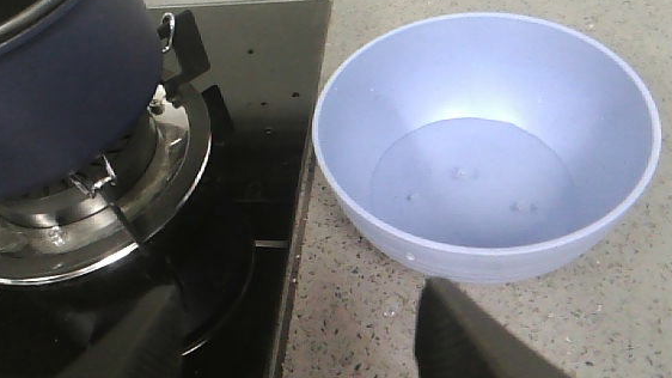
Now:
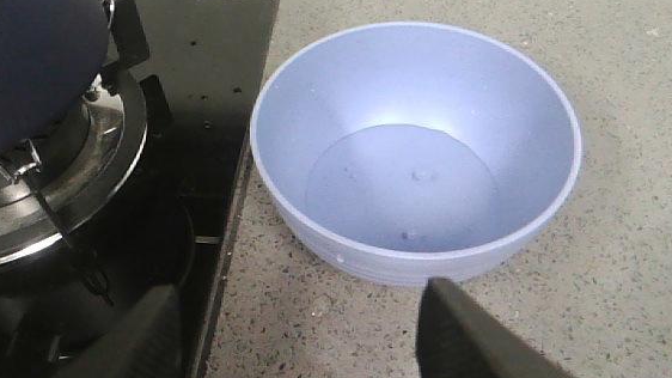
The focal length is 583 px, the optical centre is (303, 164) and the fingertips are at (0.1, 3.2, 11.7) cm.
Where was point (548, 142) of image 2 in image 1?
[623, 128]
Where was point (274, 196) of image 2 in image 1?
[339, 197]
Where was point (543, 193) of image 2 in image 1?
[621, 181]
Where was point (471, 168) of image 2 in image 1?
[542, 159]
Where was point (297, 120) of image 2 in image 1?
[358, 120]
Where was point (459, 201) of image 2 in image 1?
[531, 194]
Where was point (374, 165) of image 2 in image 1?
[440, 161]
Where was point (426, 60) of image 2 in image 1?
[487, 51]
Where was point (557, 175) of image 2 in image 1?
[635, 161]
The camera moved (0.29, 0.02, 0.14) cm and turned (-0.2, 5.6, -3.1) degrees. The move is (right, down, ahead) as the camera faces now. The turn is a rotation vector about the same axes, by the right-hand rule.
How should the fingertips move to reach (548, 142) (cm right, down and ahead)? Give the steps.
In image 1: (623, 128)
Lens distortion: small
Corrected for the turn = (623, 128) rotated by (0.2, -5.6, 3.1) degrees = (554, 143)
Parallax in x = 554 − 548 = 6 px, too small to triangulate
Depth ≈ 28.2 cm
Right of the camera ≈ 11.7 cm
Down from the camera ≈ -1.0 cm
From the fingertips = (right, down, depth) − fingertips = (11.7, -1.0, 28.2) − (0.1, 3.2, 11.7) = (11.6, -4.2, 16.5) cm
Between the fingers? no
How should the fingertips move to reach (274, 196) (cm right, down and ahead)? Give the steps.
In image 1: (339, 197)
Lens distortion: small
Corrected for the turn = (339, 197) rotated by (0.2, -5.6, 3.1) degrees = (280, 195)
Parallax in x = 280 − 274 = 6 px, too small to triangulate
Depth ≈ 24.7 cm
Right of the camera = (x − centre x) × depth ÷ focal length = (274 − 303) × 24.7 ÷ 583 = -1.2 cm
Down from the camera = (y − centre y) × depth ÷ focal length = (196 − 164) × 24.7 ÷ 583 = 1.4 cm
From the fingertips = (right, down, depth) − fingertips = (-1.2, 1.4, 24.7) − (0.1, 3.2, 11.7) = (-1.3, -1.8, 13.0) cm
Between the fingers? no
